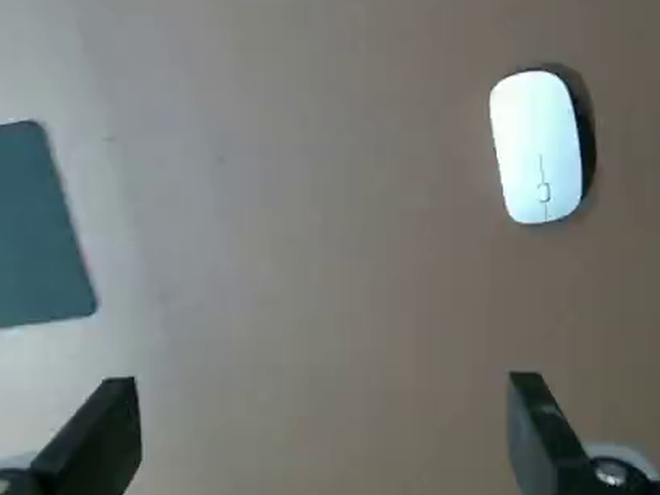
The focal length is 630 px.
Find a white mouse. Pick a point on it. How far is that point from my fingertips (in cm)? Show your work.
Where the fingertips would meet: pixel (328, 379), depth ~ 15.6 cm
White mouse: pixel (534, 125), depth ~ 44.7 cm
Forward = object depth - fingertip depth = 44.7 - 15.6 = 29.1 cm
Right of the fingertips ~ 13.1 cm
Down from the fingertips ~ -7.9 cm
Straight-line distance = sqrt(forward**2 + right**2 + down**2) = sqrt(29.1**2 + 13.1**2 + (-7.9)**2) = 32.9 cm
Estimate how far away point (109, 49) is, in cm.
46.0
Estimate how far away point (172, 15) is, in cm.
45.3
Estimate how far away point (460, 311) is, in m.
0.500
